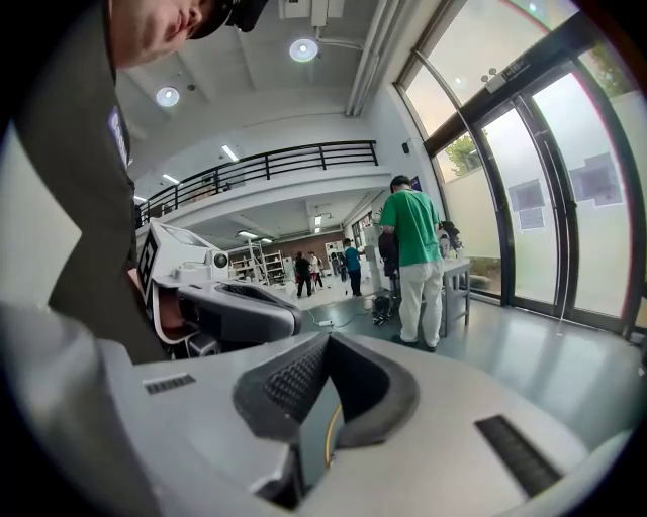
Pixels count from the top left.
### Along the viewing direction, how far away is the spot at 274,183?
around 9.3 feet

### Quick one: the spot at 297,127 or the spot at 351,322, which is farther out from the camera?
the spot at 297,127

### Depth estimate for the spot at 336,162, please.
around 10.3 feet

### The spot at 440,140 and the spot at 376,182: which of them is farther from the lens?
the spot at 376,182

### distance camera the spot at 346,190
around 10.1 feet

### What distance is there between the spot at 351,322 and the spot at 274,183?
around 9.7 feet

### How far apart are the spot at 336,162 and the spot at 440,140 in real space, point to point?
around 7.1 feet

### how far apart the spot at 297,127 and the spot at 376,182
around 7.4 feet

